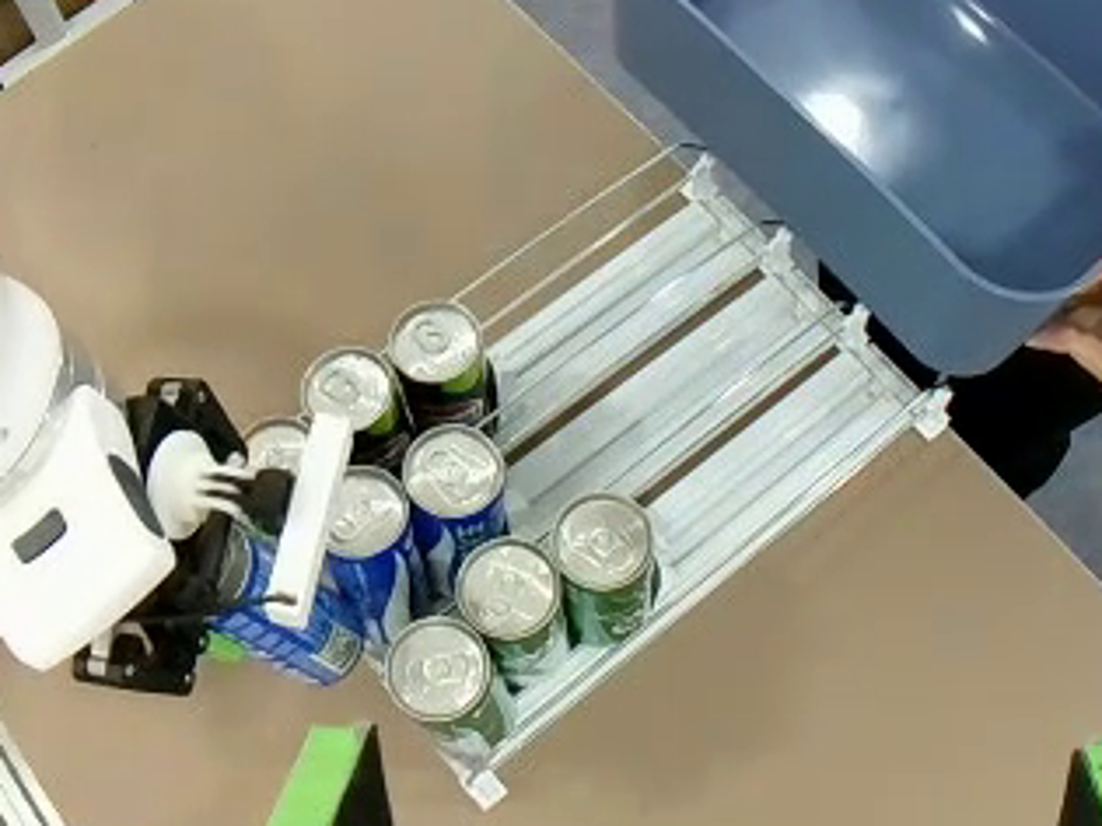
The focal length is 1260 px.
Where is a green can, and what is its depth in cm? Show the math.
Location: (603, 540)
Edge pixels: (560, 579), (655, 556)
Size in pixels = sqrt((655 - 560)^2 + (579 - 556)^2) = 98 px
Physical size ≈ 4.8 cm
Distance from the camera = focal length * physical size / size in pixels = 1260 * 4.8 / 98 = 61.7 cm
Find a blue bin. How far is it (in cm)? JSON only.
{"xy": [928, 68], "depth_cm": 67.6}
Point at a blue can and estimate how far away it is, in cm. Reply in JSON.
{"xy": [453, 470], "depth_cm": 63.1}
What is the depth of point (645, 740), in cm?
71.9
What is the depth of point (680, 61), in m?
0.605
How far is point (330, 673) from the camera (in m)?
0.684
